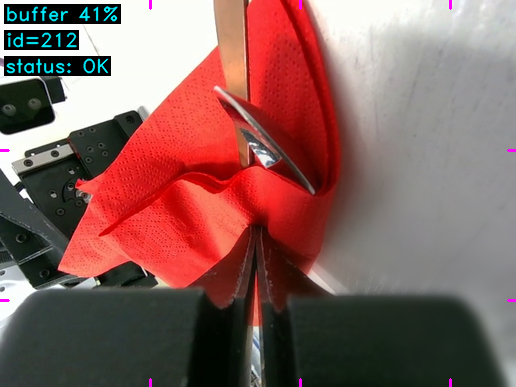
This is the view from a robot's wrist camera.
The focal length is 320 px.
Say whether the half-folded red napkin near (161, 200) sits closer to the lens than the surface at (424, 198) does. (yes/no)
no
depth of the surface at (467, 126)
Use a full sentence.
The camera sees the surface at (467, 126) at a depth of 2.0in.
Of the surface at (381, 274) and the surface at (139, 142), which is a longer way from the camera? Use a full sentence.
Of the two, the surface at (381, 274) and the surface at (139, 142), the farther is the surface at (139, 142).
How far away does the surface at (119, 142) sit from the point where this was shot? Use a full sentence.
The camera depth at the surface at (119, 142) is 11.3in.
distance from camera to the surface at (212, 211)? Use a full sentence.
The estimated depth of the surface at (212, 211) from the camera is 5.3in.
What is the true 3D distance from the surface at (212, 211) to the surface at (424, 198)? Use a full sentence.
The estimated distance from the surface at (424, 198) to the surface at (212, 211) is 3.5in.
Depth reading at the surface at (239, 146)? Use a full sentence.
As far as I can tell, the surface at (239, 146) is 4.7in from the camera.
